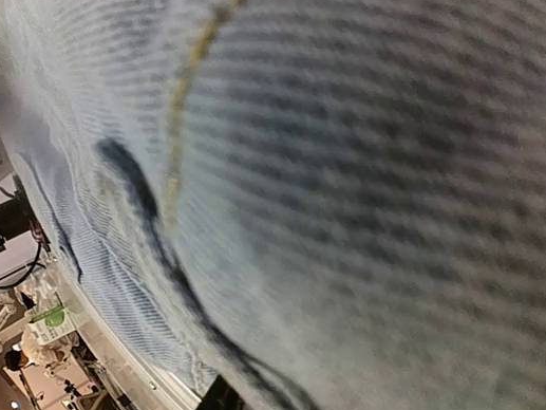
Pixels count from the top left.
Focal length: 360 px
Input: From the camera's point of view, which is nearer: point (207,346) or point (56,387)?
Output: point (207,346)
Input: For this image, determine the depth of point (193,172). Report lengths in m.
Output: 0.074 m
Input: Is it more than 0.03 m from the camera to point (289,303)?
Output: yes
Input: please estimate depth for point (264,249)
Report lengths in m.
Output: 0.067 m
